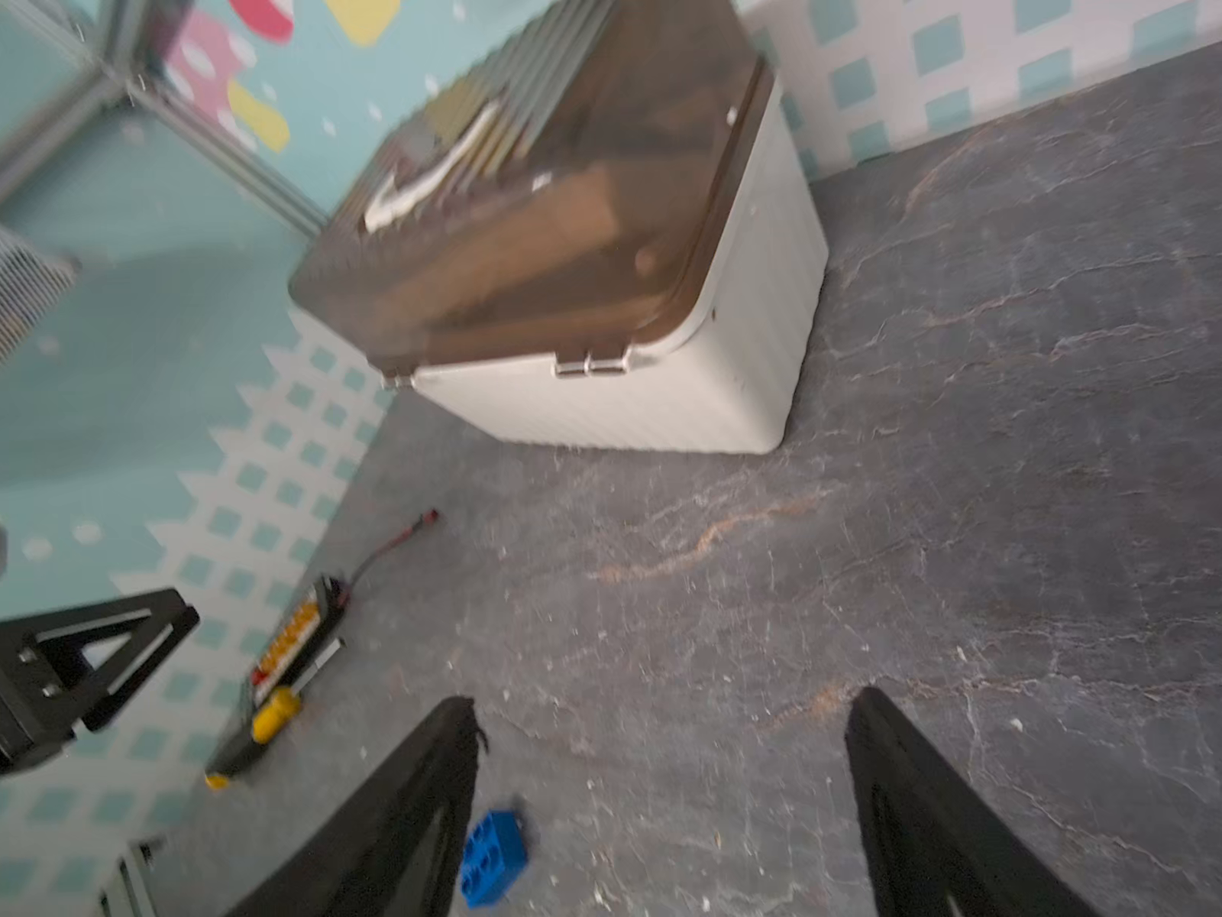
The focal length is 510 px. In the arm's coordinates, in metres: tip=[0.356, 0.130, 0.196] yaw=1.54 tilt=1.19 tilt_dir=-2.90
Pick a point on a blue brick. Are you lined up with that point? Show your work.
Blue brick: at (493, 857)
Where the gripper would land, going straight down: (900, 811)
Gap right in the picture ≈ -0.229 m
Gap up in the picture ≈ -0.016 m
Picture right, in the arm's axes = (cos(yaw), sin(yaw)) = (cos(1.54), sin(1.54)) = (0.031, 1.000)
Picture up, in the arm's axes = (-sin(yaw), cos(yaw)) = (-1.000, 0.031)
Move = gap right · picture right + gap up · picture up = -0.229 · (0.031, 1.000) + (-0.016) · (-1.000, 0.031) = (0.009, -0.229) m
Goal = tip + move = (0.356, 0.130) + (0.009, -0.229) = (0.365, -0.099) m
Length of the move = √(0.009² + (-0.229)²) = 0.229 m
Lined up (within 0.02 m)? 0.229 ≥ 0.02, so no
